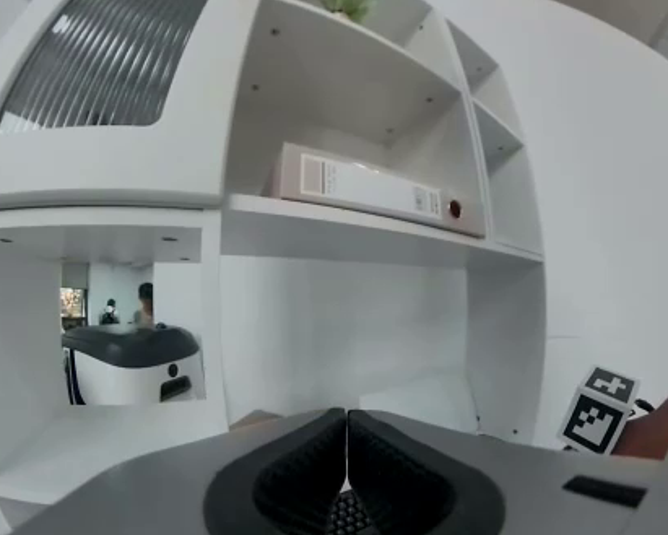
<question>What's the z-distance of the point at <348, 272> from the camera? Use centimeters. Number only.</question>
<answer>92.0</answer>
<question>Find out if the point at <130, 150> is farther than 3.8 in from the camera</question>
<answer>yes</answer>
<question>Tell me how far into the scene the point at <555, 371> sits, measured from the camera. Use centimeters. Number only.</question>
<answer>61.5</answer>
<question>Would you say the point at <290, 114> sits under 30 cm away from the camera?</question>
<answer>no</answer>
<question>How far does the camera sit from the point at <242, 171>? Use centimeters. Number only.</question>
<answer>44.2</answer>
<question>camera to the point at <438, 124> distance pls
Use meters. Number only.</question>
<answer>0.457</answer>
